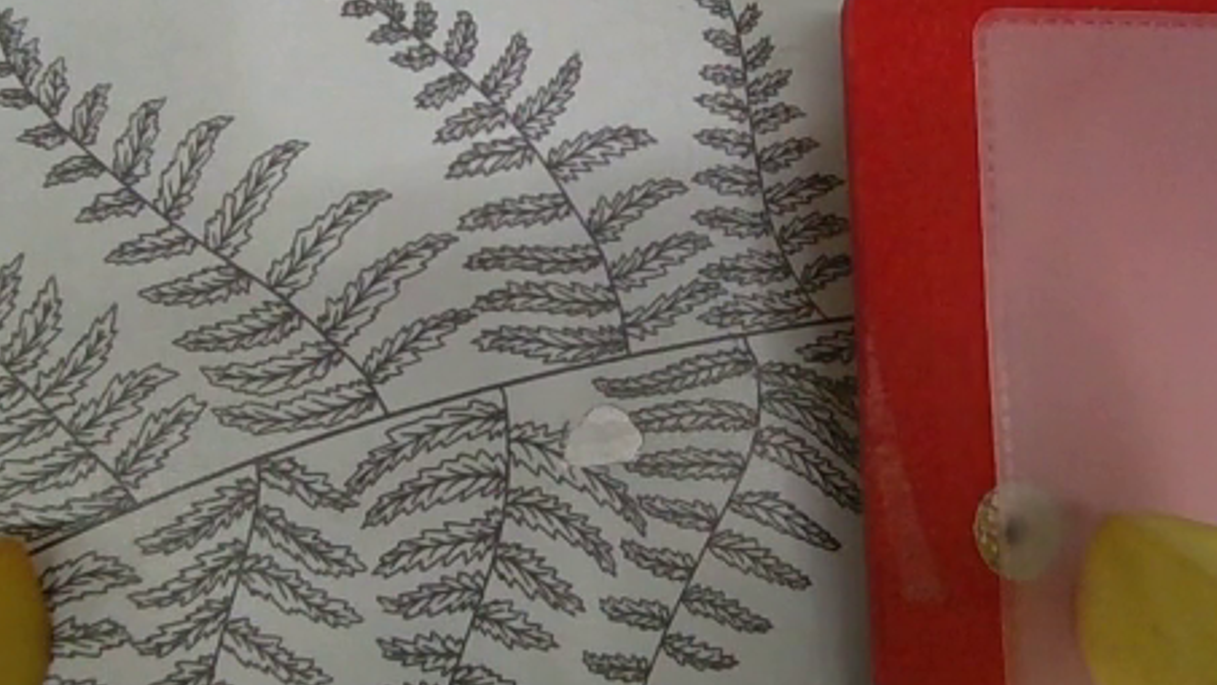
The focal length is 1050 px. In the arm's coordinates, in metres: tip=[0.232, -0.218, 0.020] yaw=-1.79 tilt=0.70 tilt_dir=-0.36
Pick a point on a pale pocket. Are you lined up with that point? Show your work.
Pale pocket: pixel (1199, 248)
Spot straight below the gripper: (547, 569)
Error right in the image ~ 0.066 m
Error up in the image ~ 0.030 m
Image right, in the arm's axes = (cos(yaw), sin(yaw)) = (cos(-1.79), sin(-1.79)) = (-0.217, -0.976)
Image up, in the arm's axes = (-sin(yaw), cos(yaw)) = (0.976, -0.217)
Move = error right * image right + error up * image up = 0.066 * (-0.217, -0.976) + 0.030 * (0.976, -0.217) = (0.015, -0.071) m
New position = tip + move = (0.232, -0.218) + (0.015, -0.071) = (0.247, -0.289) m
Length of the move = sqrt(0.015**2 + (-0.071)**2) = 0.073 m
Lined up (within 0.02 m)? 0.073 >= 0.02, so no
